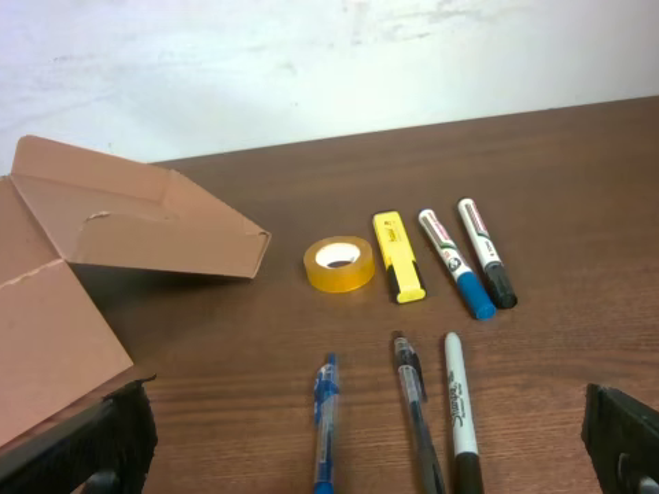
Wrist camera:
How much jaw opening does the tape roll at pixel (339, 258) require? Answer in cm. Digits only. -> 5.7
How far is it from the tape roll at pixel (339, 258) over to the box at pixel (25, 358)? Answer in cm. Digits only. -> 22.0
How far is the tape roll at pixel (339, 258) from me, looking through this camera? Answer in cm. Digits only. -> 37.6
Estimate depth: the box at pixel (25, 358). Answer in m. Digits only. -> 0.264
